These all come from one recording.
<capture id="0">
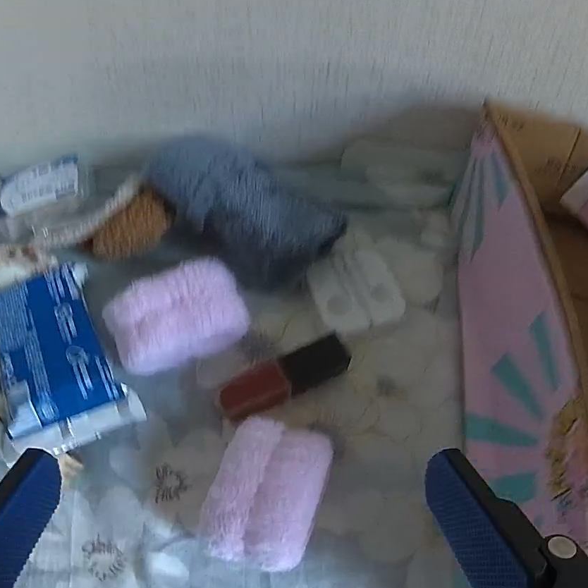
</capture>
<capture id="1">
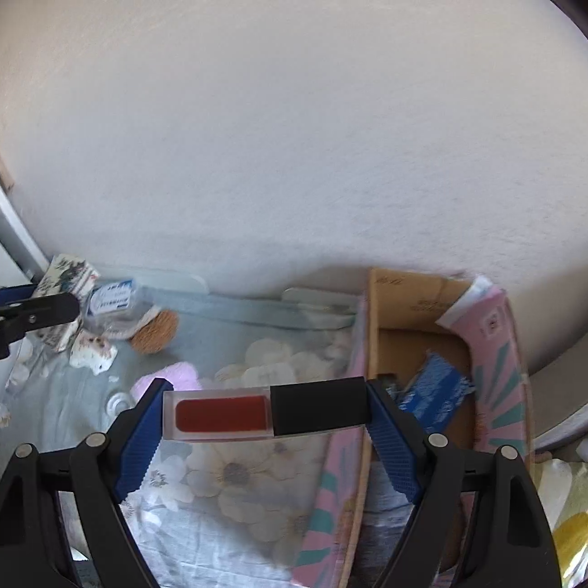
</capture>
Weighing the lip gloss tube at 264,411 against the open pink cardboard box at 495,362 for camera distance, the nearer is the lip gloss tube.
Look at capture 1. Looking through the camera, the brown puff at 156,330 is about 31 centimeters away.
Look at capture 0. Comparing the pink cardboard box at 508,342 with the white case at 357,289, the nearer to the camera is the pink cardboard box.
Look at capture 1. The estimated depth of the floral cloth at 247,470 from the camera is 25 centimeters.
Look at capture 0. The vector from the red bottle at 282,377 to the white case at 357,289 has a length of 8 centimeters.
